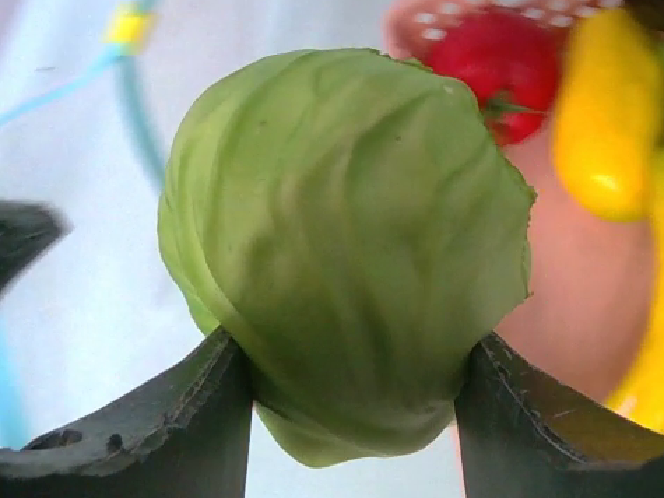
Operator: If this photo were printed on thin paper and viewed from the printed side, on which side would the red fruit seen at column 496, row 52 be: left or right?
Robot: right
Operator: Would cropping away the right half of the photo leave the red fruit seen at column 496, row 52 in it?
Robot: no
